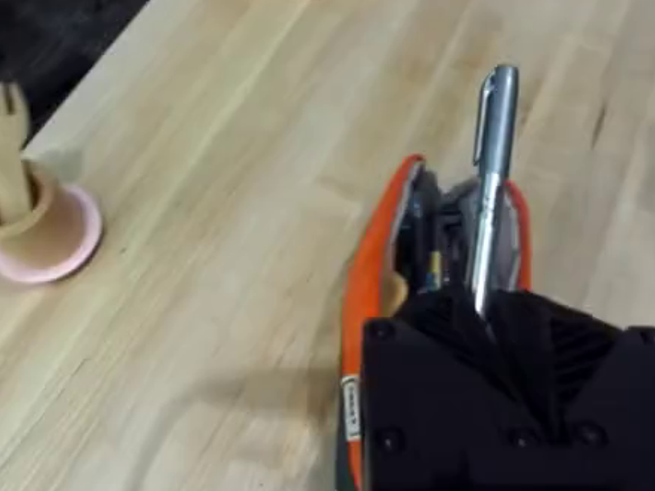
[request] Verify: the grey metallic pen at (491, 179) has smaller depth from the camera than the point at (183, 90). Write 1 for yes and 0 for no.
[reply] 1
[request] How far is the point at (234, 326) from where the picture was taken? Reply in plain English.
[reply] Approximately 15.4 inches.
[request] Tell me the distance from the camera to the point at (20, 390). Reply in plain English.
[reply] Its depth is about 14.7 inches.
[request] What's the depth of the point at (355, 136) in this frame? Reply in plain English.
[reply] It's 17.9 inches away.
[request] How far does the point at (33, 214) sit from the grey metallic pen at (491, 179)? Reply in plain English.
[reply] 11.5 inches or so.
